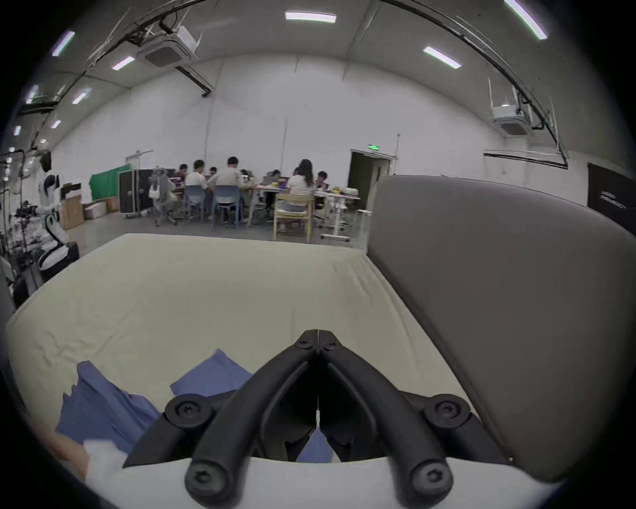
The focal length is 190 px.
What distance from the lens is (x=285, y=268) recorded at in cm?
89.3

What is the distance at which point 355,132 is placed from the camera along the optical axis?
16.633ft

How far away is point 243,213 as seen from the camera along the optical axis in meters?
3.447

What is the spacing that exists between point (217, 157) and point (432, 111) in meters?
7.739

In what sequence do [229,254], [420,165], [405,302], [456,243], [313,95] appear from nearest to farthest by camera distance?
1. [456,243]
2. [405,302]
3. [229,254]
4. [313,95]
5. [420,165]

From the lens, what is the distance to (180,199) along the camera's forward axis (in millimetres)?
3193

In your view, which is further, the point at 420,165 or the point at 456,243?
the point at 420,165

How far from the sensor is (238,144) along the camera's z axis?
486.6 cm

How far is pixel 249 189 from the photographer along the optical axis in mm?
3107

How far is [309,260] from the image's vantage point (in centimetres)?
101.4

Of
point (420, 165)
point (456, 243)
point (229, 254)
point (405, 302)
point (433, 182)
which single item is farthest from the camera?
point (420, 165)

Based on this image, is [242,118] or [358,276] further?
[242,118]

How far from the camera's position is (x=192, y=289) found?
622 millimetres

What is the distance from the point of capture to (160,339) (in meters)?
0.374

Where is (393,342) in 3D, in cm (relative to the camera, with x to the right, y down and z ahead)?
(22.9, 26.5, 50.8)

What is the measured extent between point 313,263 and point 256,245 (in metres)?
0.413

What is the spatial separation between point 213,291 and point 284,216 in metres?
2.269

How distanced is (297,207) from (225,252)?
6.325 feet

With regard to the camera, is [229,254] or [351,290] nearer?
[351,290]

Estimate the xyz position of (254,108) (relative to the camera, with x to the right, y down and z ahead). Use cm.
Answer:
(-194.2, -453.5, 446.9)

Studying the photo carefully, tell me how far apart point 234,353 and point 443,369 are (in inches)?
22.41

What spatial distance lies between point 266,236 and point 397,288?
2.516 metres

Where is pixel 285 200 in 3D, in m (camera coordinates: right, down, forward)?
(-0.483, -0.806, 2.716)
